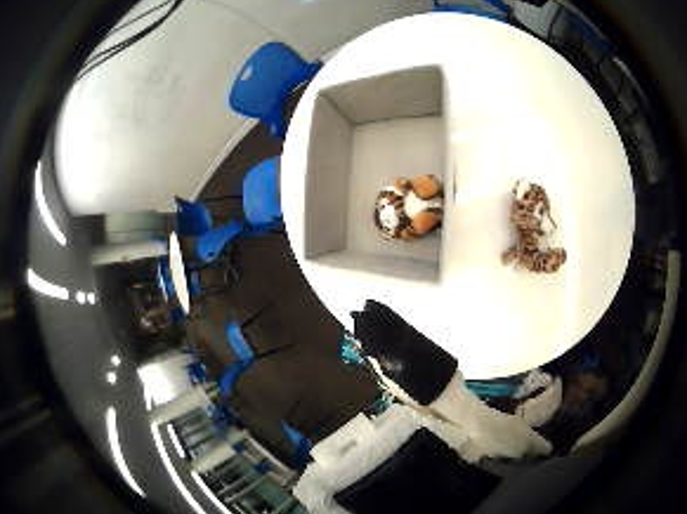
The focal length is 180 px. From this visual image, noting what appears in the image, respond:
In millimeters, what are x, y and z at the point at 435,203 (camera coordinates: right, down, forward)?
(138, -79, 239)

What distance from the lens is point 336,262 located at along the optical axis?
0.995ft

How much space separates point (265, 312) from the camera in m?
2.073

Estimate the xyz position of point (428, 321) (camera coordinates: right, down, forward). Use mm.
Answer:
(191, 150, 367)

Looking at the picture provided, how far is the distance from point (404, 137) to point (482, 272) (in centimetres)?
32.8

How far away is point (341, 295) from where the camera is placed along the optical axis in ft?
1.557

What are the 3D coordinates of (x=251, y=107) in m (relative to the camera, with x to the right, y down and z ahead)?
(-0.476, -0.741, 0.646)

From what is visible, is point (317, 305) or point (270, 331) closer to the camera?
point (317, 305)

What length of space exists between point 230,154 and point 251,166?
0.761 metres

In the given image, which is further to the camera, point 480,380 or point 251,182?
point 251,182

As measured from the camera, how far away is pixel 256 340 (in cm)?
233.7

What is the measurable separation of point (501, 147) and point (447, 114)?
0.642 ft

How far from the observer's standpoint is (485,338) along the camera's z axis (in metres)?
0.304

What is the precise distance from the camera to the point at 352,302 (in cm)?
46.0

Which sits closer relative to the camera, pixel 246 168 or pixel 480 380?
pixel 480 380

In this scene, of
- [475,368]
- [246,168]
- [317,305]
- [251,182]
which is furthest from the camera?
[246,168]

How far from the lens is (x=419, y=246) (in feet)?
1.148

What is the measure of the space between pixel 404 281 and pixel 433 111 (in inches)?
13.55

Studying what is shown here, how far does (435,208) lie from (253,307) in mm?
2492

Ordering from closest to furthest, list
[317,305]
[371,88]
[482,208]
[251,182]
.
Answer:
[371,88]
[482,208]
[251,182]
[317,305]

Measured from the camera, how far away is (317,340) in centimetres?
170.5

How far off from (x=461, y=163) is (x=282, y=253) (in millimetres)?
1731

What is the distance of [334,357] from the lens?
1637mm
